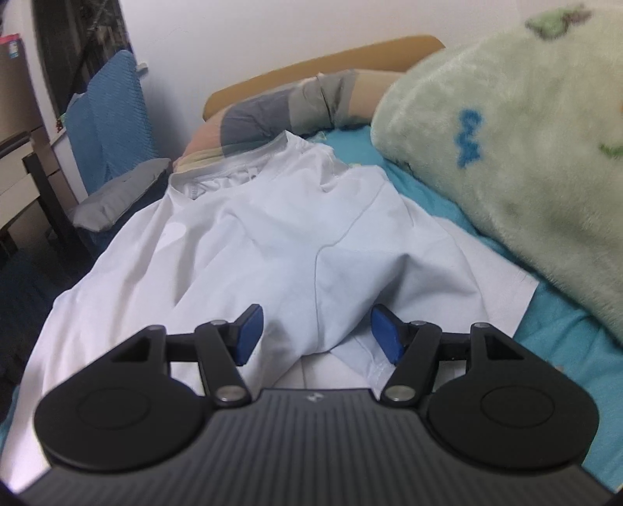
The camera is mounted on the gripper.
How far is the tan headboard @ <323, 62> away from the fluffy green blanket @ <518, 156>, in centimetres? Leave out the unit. 81.0
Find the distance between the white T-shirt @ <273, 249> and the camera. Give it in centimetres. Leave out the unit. 22.6
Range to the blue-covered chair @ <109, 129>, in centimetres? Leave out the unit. 88.7
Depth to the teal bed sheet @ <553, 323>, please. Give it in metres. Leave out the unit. 0.139
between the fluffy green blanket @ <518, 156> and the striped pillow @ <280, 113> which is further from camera striped pillow
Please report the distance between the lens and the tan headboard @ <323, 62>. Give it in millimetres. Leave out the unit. 785
